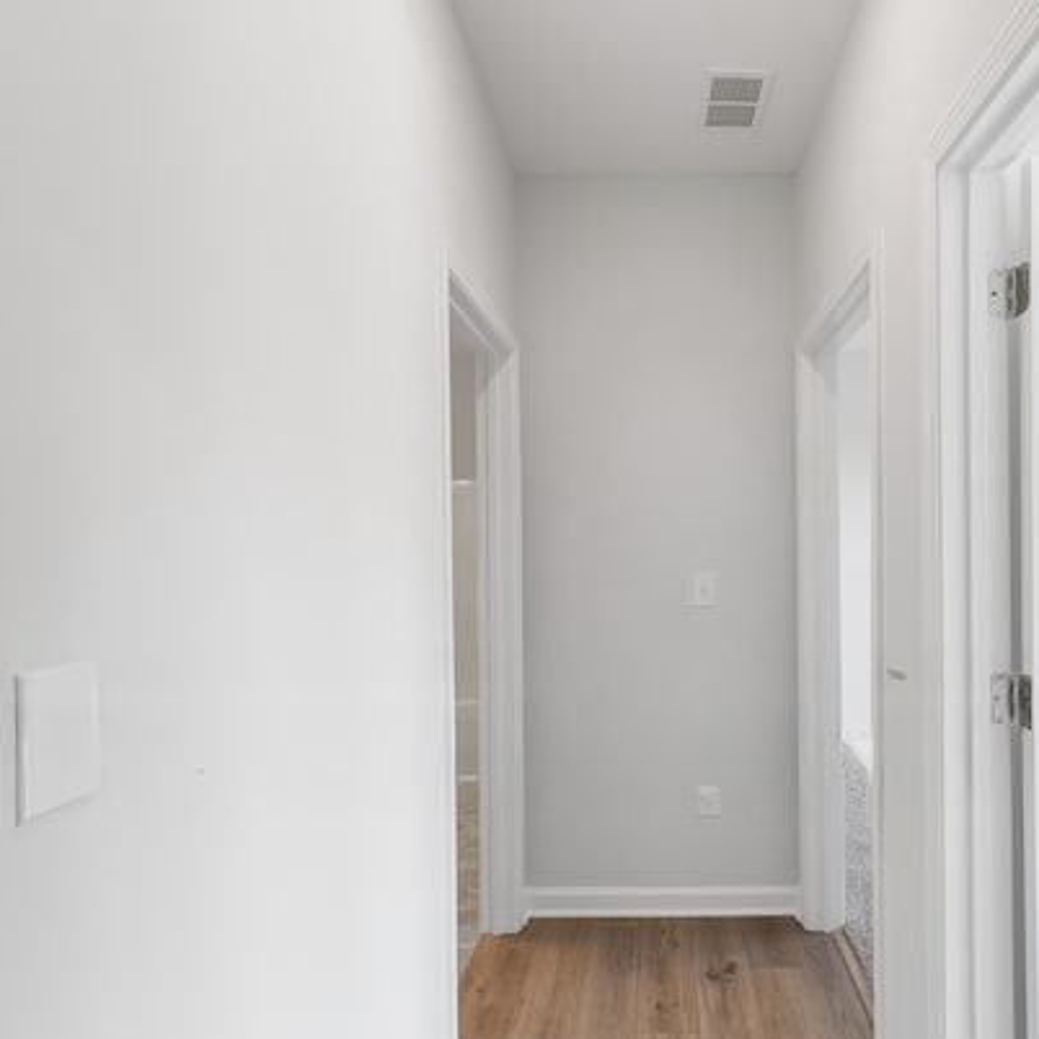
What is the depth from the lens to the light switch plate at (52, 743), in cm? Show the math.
Edge pixels: (55, 665), (57, 810)
Real size parallel to the image plane ≈ 11.5 cm
Size in the image = √((57 - 55)² + (810 - 665)²) = 145 px
Focal length ≈ 960 px
Depth = focal length × real size / size in the image = 960 × 11.5 / 145 = 76.1 cm
